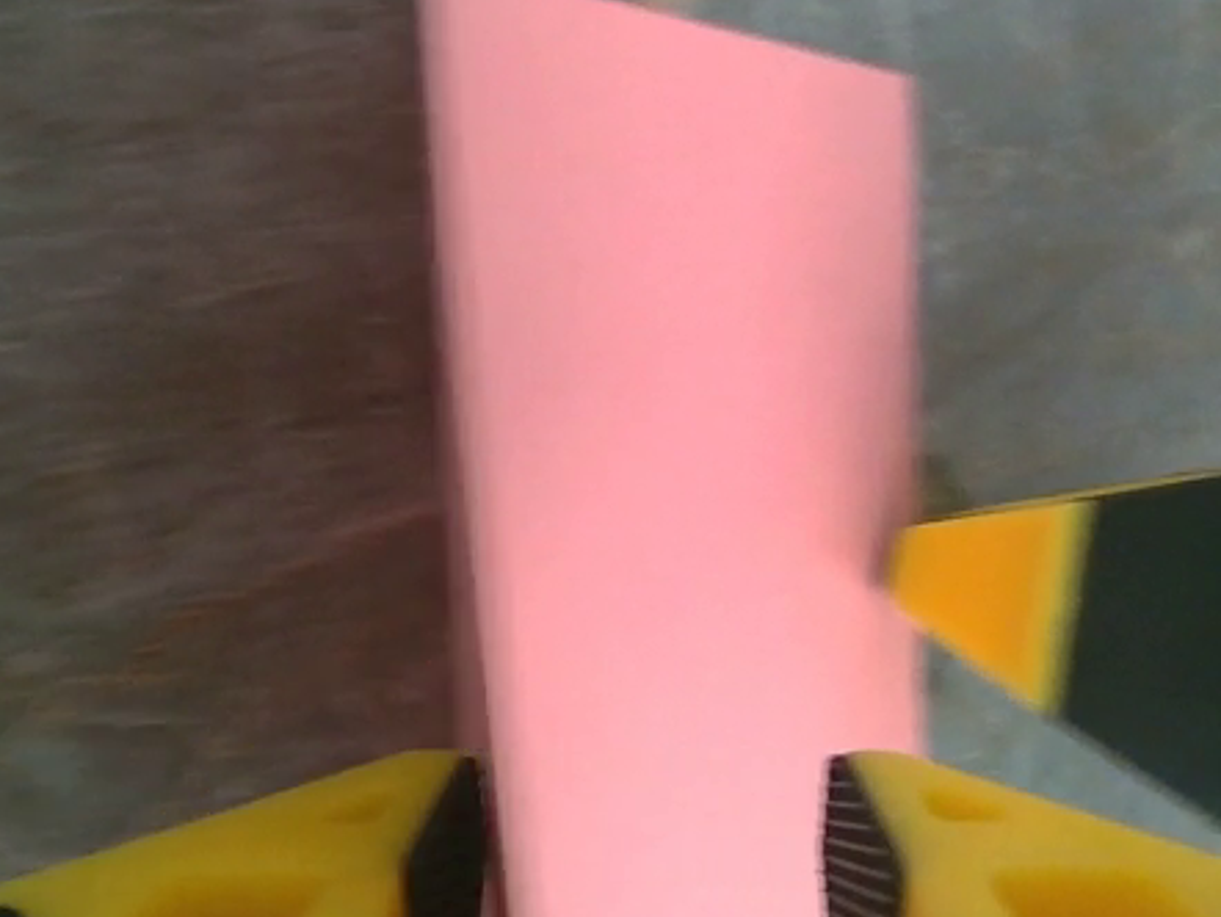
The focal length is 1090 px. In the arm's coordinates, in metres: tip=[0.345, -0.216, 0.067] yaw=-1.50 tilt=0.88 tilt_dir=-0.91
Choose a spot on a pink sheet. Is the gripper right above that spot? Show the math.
Pink sheet: pixel (672, 200)
Spot straight below the gripper: (338, 680)
Offset right in the picture ≈ 0.057 m
Offset up in the picture ≈ 0.064 m
Picture right, in the arm's axes = (cos(yaw), sin(yaw)) = (cos(-1.50), sin(-1.50)) = (0.071, -0.997)
Picture up, in the arm's axes = (-sin(yaw), cos(yaw)) = (0.997, 0.071)
Move = offset right × picture right + offset up × picture up = 0.057 × (0.071, -0.997) + 0.064 × (0.997, 0.071) = (0.068, -0.052) m
Goal = tip + move = (0.345, -0.216) + (0.068, -0.052) = (0.413, -0.268) m
Distance to move = √(0.068² + (-0.052)²) = 0.086 m
Lined up (within 0.02 m)? 0.086 ≥ 0.02, so no
